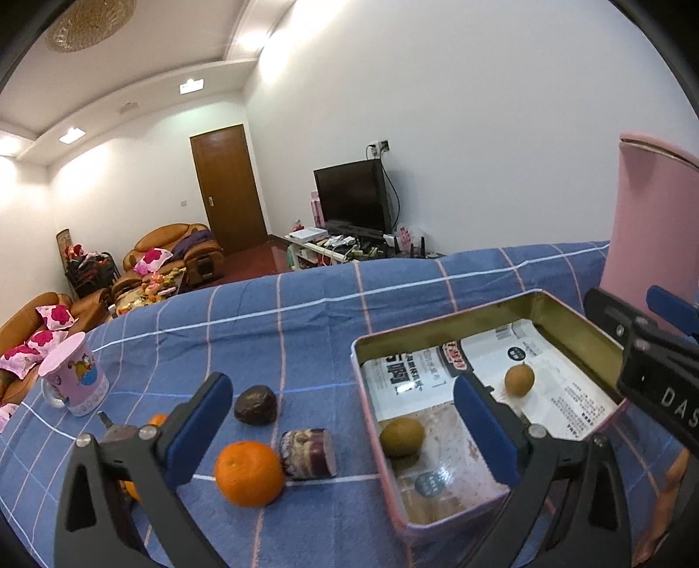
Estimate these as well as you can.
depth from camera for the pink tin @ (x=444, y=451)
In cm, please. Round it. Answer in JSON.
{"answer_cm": 15}
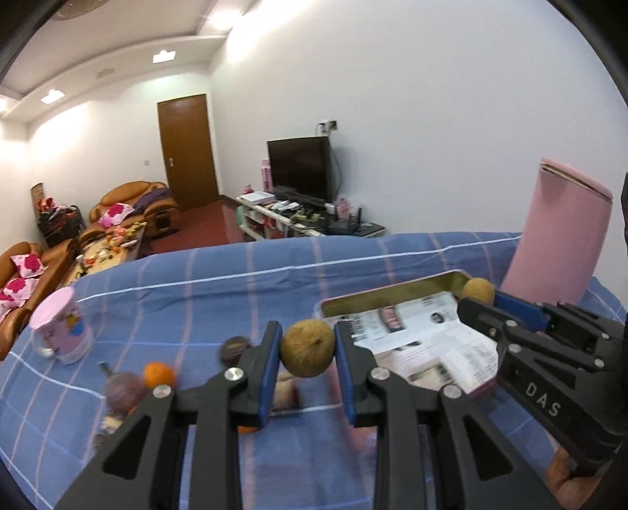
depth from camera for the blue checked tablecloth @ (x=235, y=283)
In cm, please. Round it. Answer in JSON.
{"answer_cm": 30}
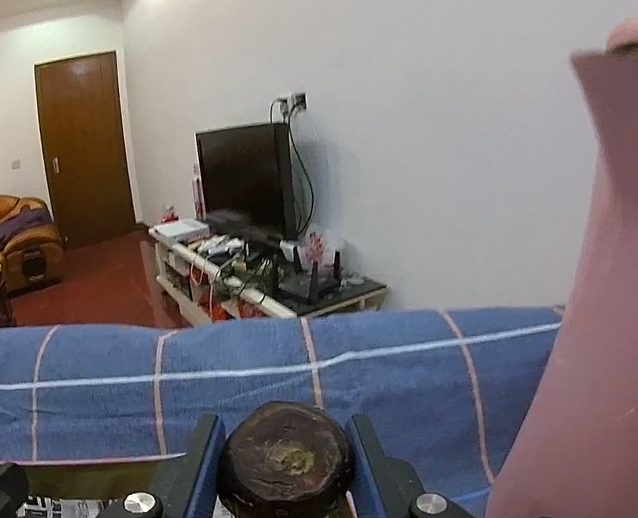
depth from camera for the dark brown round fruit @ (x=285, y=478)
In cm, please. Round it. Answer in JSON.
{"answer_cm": 9}
